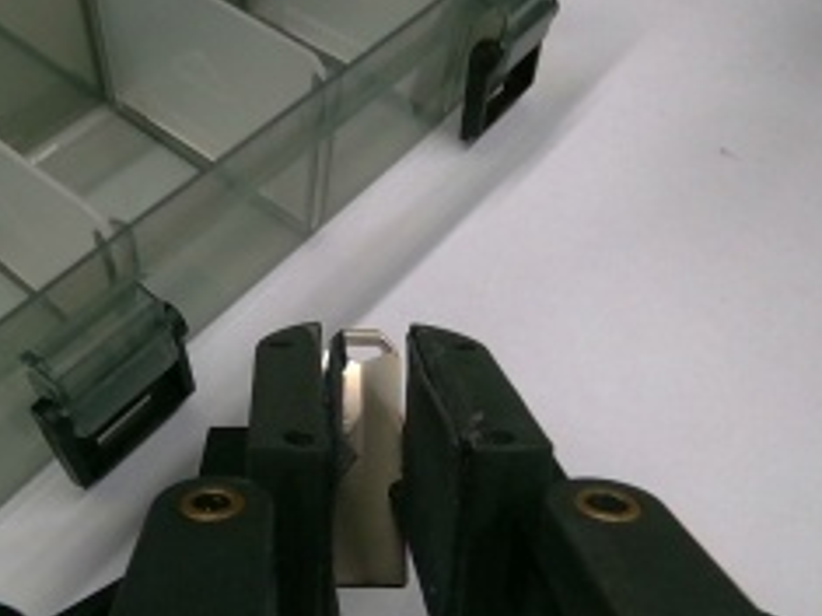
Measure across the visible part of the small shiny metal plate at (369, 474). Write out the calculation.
Real span: about 3.3 cm
Edge pixels: (370, 330), (370, 586)
Span in pixels = 586 - 330 = 256 px
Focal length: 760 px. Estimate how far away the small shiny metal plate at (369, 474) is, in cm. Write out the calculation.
Distance = focal length * real span / span in pixels = 760 * 3.3 / 256 = 9.8 cm
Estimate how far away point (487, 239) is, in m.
0.167
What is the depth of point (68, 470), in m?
0.124
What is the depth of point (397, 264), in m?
0.163
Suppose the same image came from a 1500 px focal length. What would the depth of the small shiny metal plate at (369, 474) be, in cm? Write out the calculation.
Distance = focal length * real span / span in pixels = 1500 * 3.3 / 256 = 19.3 cm
